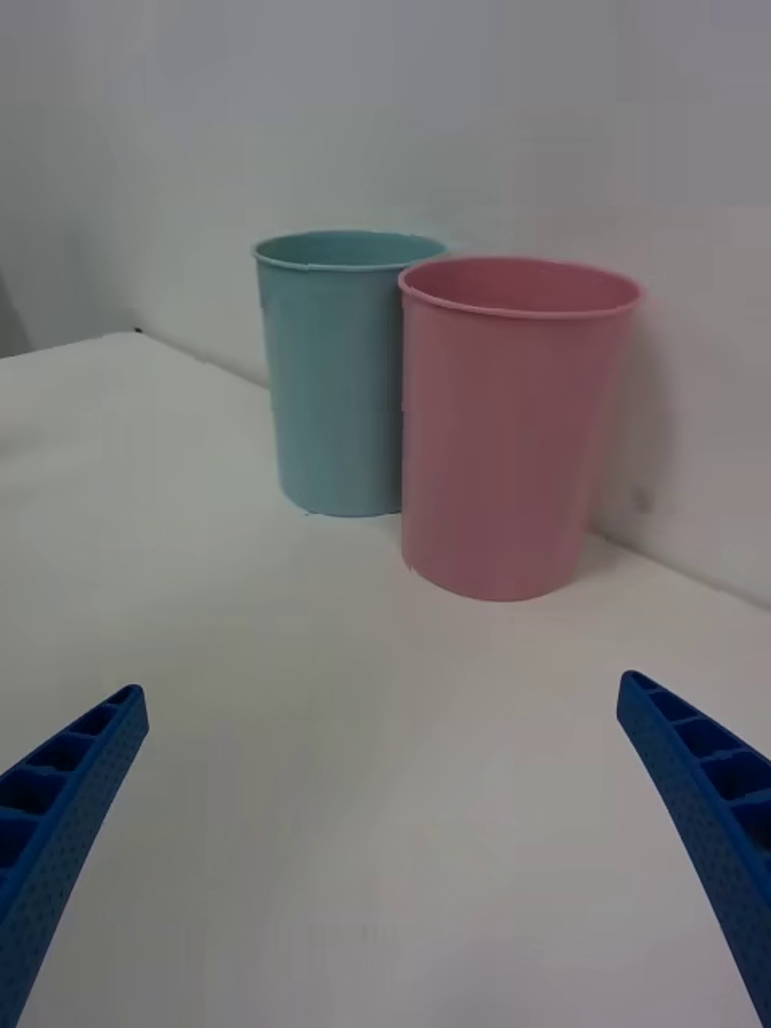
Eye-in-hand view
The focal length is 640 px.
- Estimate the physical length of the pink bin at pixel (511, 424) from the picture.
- Measured end to end, the pink bin at pixel (511, 424) is approximately 0.265 m.
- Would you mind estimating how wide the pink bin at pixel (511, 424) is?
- The width of the pink bin at pixel (511, 424) is 0.142 m.
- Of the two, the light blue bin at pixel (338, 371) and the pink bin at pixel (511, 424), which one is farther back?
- In terms of distance to the camera, between the light blue bin at pixel (338, 371) and the pink bin at pixel (511, 424) the larger belongs to the light blue bin.
